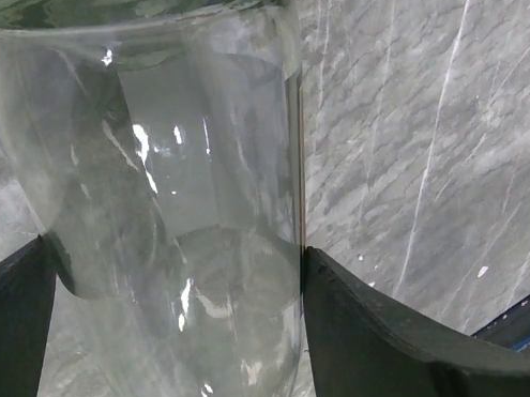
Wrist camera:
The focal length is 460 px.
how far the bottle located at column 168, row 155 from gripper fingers About 1.6 inches.
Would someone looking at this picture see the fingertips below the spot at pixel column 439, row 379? No.
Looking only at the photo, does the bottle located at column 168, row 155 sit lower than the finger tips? No.
